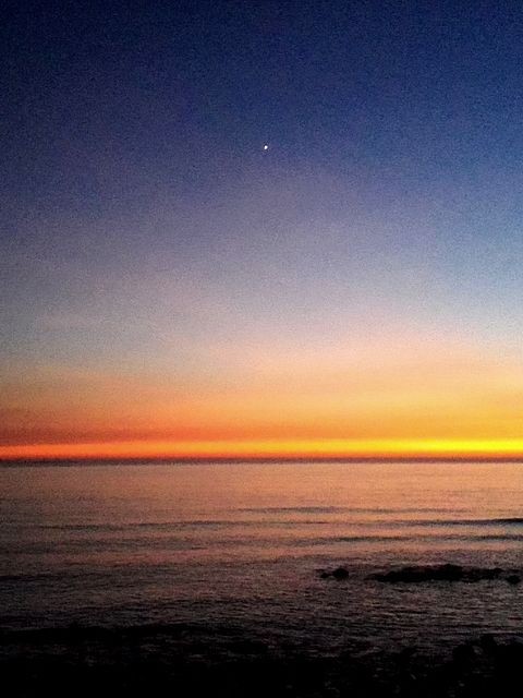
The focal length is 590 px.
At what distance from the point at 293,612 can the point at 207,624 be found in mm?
5396

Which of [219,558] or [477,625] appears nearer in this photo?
[477,625]

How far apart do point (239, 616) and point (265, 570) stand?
1414cm

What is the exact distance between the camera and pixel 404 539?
66.2m

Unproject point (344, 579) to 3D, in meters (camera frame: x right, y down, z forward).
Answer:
(6.16, 17.04, 43.94)

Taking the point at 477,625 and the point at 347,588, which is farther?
the point at 347,588

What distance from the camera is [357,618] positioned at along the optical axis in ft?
108

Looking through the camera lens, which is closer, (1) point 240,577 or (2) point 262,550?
(1) point 240,577

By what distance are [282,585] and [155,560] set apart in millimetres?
14505

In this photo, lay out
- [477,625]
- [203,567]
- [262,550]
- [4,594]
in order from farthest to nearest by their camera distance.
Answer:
[262,550], [203,567], [4,594], [477,625]

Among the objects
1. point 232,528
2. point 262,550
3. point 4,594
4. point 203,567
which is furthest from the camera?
point 232,528

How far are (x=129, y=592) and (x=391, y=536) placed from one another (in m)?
38.1

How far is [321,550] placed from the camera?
193ft

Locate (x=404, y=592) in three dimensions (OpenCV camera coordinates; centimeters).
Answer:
(949, 1613, 3938)

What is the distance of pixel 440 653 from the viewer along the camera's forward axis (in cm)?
2684

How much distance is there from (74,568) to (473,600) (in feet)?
98.5

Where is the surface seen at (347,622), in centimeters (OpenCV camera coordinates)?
(465, 1484, 3231)

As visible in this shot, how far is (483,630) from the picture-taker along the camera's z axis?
3091 cm

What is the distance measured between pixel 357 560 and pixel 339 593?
47.5 feet

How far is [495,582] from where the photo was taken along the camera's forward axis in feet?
138

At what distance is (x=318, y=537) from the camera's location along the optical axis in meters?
67.9

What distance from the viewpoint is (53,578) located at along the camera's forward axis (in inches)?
1729

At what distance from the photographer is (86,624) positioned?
3184cm
